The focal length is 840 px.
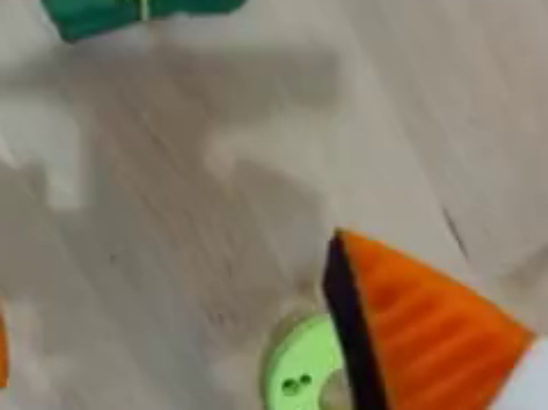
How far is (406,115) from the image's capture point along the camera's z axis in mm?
456

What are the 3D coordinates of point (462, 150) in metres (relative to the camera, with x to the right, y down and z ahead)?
(0.096, -0.029, 0.466)

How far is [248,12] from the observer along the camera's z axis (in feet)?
1.402

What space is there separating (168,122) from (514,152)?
0.604ft

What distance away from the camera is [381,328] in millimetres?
156

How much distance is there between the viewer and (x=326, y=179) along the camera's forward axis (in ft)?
1.482

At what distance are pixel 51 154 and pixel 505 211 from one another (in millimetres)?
243

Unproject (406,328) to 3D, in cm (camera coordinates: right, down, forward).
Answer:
(2.3, 2.2, 15.5)

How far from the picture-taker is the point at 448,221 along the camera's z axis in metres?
0.471

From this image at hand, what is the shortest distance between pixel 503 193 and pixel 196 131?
0.552 ft

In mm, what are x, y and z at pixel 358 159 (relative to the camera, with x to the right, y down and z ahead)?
(42, -24, 454)

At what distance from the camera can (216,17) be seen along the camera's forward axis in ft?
1.390

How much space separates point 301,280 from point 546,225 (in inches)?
5.34

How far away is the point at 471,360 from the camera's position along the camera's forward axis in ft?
0.488

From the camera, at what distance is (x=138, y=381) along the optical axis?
0.446 m

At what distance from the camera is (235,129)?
436 mm

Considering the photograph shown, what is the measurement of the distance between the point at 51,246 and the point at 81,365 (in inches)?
2.65
